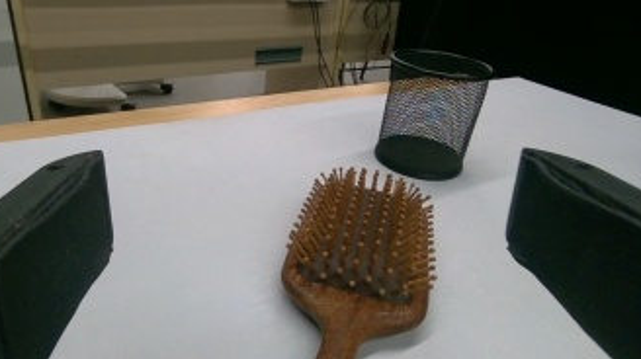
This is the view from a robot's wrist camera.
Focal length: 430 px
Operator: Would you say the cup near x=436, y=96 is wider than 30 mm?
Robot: Yes.
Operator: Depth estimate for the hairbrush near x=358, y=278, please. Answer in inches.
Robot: 9.1 in.
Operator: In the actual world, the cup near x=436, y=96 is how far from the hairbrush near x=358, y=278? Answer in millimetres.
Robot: 184 mm.
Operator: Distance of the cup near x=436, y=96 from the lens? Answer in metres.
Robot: 0.348 m.
